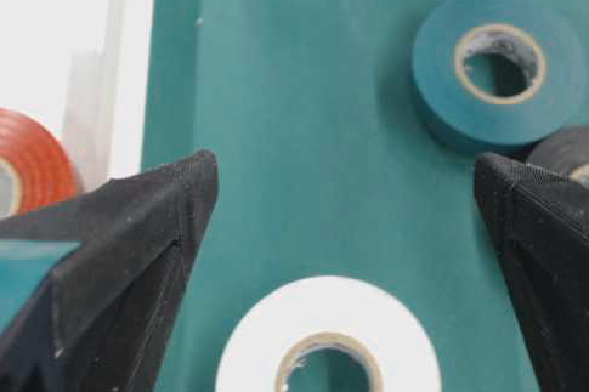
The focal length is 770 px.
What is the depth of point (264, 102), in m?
0.321
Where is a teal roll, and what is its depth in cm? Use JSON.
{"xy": [473, 119], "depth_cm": 30.0}
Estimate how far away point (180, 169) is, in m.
0.146
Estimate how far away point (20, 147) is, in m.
0.280
